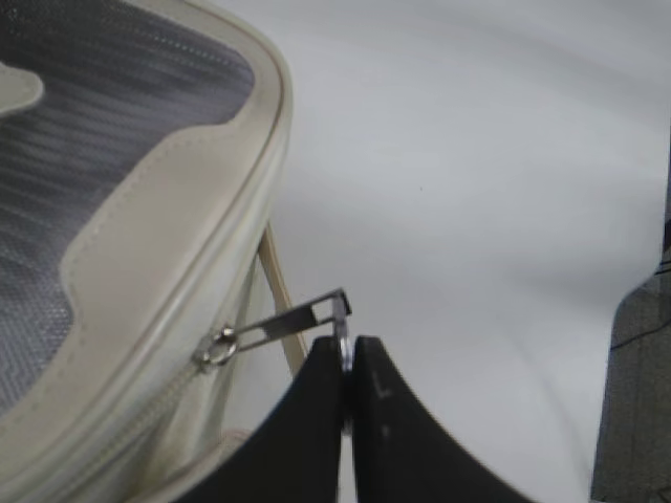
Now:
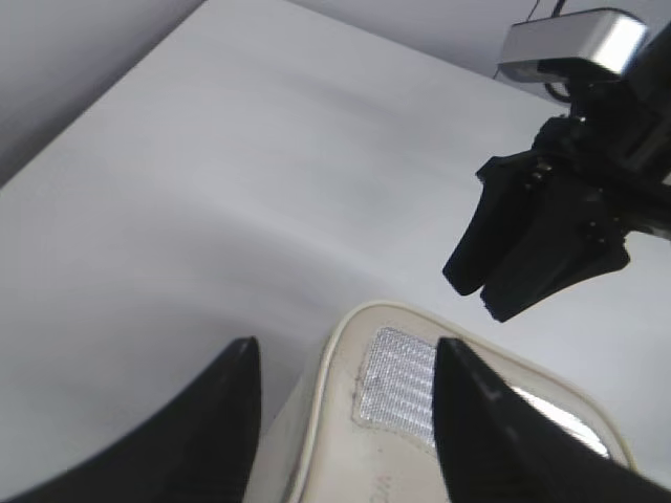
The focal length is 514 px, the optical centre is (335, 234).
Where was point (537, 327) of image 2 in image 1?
[437, 148]
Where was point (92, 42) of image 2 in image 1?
out of view
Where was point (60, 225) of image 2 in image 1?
out of view
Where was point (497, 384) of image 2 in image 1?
on the gripper
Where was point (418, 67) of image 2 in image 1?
out of view
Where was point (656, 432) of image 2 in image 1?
[566, 268]
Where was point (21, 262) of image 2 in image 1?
out of view
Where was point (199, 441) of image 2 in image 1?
on the gripper
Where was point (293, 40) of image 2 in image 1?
out of view
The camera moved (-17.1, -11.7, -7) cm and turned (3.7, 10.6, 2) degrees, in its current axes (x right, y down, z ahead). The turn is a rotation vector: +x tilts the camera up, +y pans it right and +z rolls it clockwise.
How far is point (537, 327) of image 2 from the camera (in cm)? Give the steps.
Match in image 1: (437, 148)
Lens distortion: small
Corrected for the turn = (437, 148) rotated by (-3.7, -10.6, -2) degrees = (338, 181)
Parallax in x = 338 - 537 = -199 px
Pixels from centre = 338 - 335 = 3 px
Depth = (focal length · move right - pixels from centre · move ahead) / parallax = (514 · (-17.1) - 3 · (-7)) / (-199) = (-8789.4 - (-21)) / (-199) = -8768.4 / (-199) = 44.1 cm
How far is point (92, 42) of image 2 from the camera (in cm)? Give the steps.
Match in image 1: out of view, so can't triangulate
Depth by eye ≈ 54.0 cm
